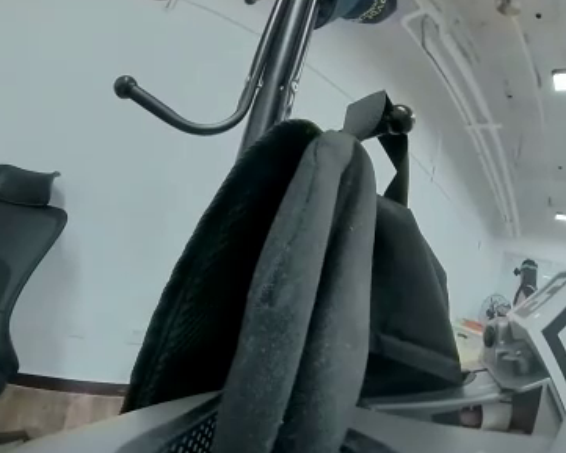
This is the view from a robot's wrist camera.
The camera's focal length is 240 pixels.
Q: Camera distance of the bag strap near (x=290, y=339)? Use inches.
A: 3 in
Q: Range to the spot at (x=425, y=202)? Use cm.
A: 222 cm
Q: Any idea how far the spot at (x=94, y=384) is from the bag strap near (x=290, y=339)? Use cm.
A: 134 cm
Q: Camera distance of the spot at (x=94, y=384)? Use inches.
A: 30 in
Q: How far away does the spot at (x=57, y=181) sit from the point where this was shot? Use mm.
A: 709 mm
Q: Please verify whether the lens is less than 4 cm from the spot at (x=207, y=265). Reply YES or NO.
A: NO
